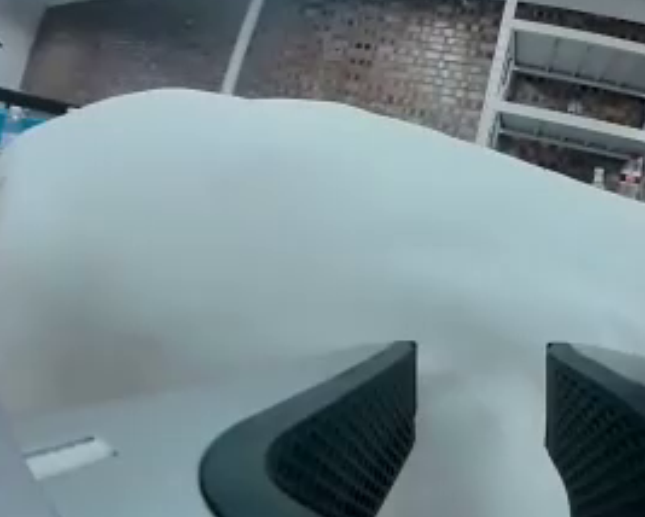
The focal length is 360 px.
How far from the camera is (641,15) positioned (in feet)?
4.379

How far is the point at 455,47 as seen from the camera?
203.8 centimetres

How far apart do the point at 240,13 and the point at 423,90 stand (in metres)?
1.996

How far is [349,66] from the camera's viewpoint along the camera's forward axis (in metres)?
2.455

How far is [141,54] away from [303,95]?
2359mm

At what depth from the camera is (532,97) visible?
5.942 feet

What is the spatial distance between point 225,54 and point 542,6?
106.23 inches

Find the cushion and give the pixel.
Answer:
(303,208)

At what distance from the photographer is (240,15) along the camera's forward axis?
300.5 centimetres

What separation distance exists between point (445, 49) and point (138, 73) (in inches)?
131.17

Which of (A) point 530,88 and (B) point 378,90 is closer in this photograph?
(A) point 530,88

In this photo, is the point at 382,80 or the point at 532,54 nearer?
the point at 532,54

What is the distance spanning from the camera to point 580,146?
1672 mm

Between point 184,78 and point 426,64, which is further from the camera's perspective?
point 184,78

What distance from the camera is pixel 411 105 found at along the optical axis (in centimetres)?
224.0

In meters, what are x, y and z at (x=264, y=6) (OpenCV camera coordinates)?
(-0.651, -2.083, 2.819)

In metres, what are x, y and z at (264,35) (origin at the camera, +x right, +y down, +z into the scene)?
(-0.600, -1.794, 2.830)

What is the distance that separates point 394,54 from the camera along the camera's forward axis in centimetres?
226.6
